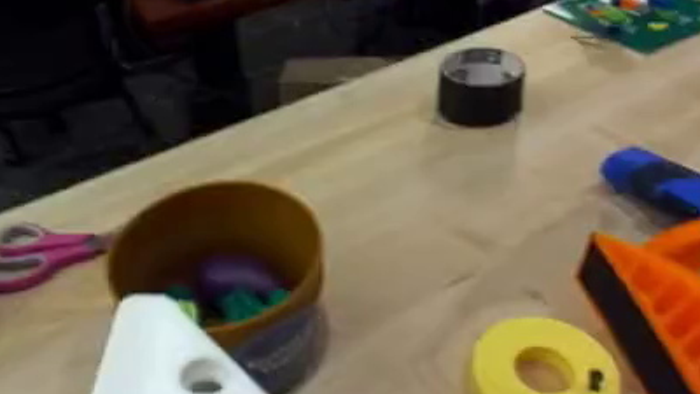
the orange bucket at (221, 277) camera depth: 44.7 cm.
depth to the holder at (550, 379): 42.6 cm.
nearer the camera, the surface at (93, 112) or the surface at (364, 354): The surface at (364, 354).
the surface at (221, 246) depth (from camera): 46.6 cm.
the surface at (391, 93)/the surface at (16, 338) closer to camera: The surface at (16, 338).
